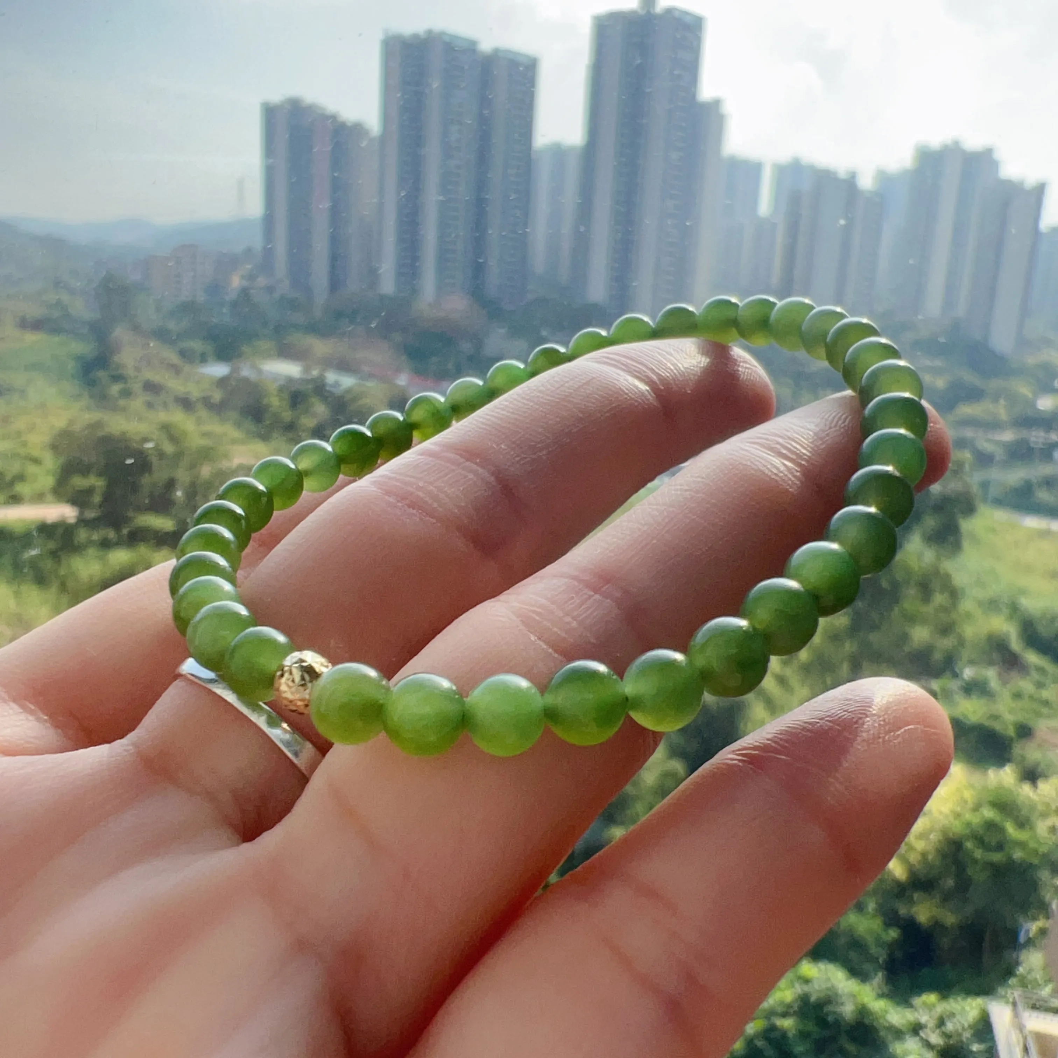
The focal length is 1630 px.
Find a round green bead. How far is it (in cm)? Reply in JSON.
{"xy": [424, 715], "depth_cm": 11.4}
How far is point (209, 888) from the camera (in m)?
0.11
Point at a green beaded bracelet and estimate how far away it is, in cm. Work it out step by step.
Location: (582, 681)
Edge pixels: (196, 660), (921, 459)
Apparent span = √((921 - 196)² + (660 - 459)²) = 752 px
Actual span ≈ 5.8 cm
Depth = focal length · actual span / apparent span = 1630 · 5.8 / 752 = 12.6 cm
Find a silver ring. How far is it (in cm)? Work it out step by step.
Location: (258, 717)
Edge pixels: (185, 661), (319, 764)
Apparent span = √((319 - 185)² + (764 - 661)²) = 169 px
Actual span ≈ 1.3 cm
Depth = focal length · actual span / apparent span = 1630 · 1.3 / 169 = 12.5 cm
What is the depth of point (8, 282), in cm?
18.0
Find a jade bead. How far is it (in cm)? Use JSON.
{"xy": [505, 715], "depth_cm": 11.4}
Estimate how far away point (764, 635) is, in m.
0.12
